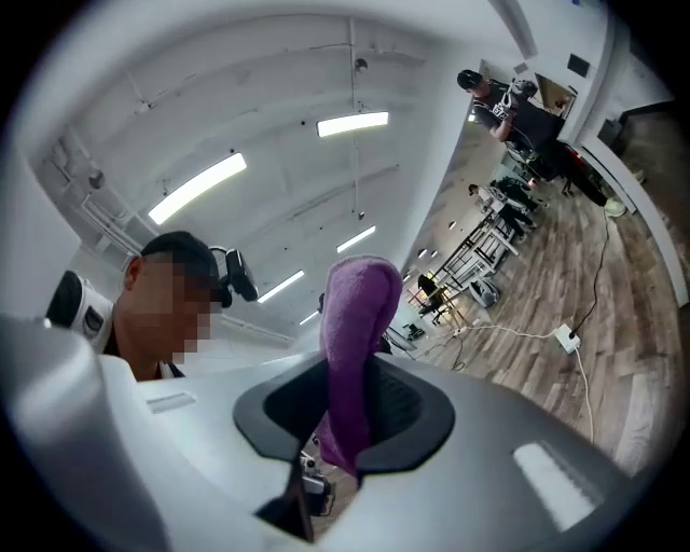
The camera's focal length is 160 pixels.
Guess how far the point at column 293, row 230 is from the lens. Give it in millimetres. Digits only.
3502
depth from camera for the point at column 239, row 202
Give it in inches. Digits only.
85.8
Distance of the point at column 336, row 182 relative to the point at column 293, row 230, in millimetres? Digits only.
1389
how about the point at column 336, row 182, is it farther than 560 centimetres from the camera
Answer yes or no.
no
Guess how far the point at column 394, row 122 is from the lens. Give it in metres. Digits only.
2.530
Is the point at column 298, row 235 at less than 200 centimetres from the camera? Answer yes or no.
no
